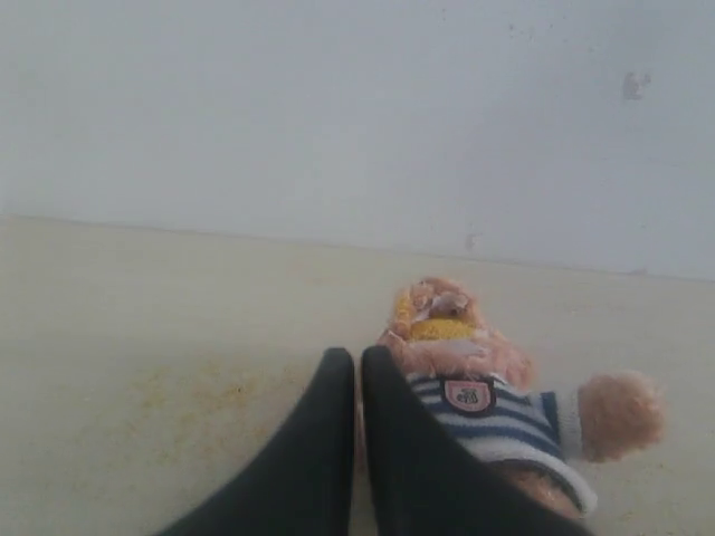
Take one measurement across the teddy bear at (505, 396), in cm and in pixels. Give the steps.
Actual size ~ 16.4 cm
Edge pixels: (382, 335), (623, 455)
Size in the image = sqrt((623 - 382)**2 + (455 - 335)**2) = 269 px
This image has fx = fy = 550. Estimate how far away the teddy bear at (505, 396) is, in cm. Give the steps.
Depth = focal length * actual size / size in the image = 550 * 16.4 / 269 = 33.5 cm
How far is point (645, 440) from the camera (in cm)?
30.6
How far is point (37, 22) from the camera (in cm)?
60.1
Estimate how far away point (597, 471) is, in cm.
40.1
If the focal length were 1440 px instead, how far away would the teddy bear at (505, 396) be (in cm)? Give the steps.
Depth = focal length * actual size / size in the image = 1440 * 16.4 / 269 = 87.8 cm
